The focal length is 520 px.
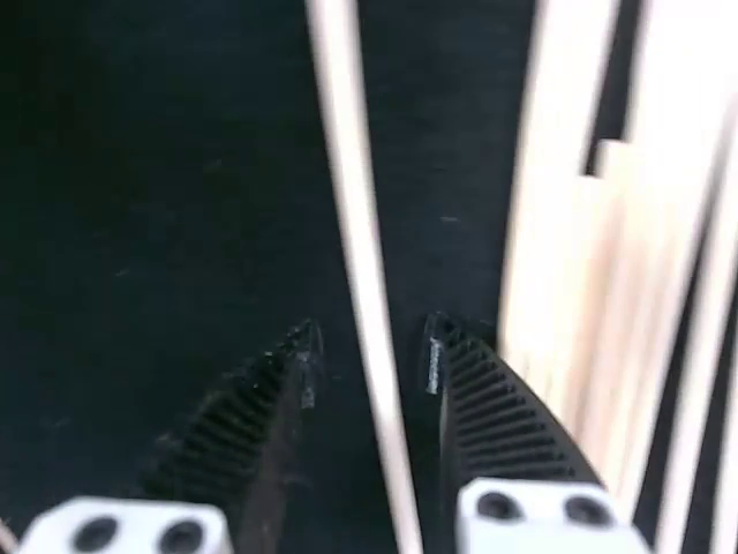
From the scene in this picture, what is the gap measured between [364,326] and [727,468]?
100mm

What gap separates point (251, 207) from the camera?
0.115 m

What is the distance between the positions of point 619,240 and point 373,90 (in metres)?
0.063

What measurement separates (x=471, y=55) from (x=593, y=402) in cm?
8.5

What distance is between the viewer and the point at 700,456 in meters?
0.132

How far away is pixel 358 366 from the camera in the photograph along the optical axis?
126 mm

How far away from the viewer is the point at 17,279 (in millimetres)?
120

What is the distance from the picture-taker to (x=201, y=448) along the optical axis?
0.089m

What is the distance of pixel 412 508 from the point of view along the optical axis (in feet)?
0.450

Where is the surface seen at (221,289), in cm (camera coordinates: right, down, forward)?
(-3.2, 0.5, 12.0)

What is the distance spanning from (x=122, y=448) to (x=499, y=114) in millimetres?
120

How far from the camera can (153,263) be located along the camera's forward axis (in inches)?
4.67

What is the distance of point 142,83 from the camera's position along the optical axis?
108 millimetres

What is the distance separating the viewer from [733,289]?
120 millimetres

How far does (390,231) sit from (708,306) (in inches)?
2.96

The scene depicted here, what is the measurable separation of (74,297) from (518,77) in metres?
0.109

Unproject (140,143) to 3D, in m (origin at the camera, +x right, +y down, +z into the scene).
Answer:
(-0.047, -0.027, 0.111)

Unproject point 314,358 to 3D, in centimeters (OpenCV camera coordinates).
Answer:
(-1.1, 2.0, 11.8)
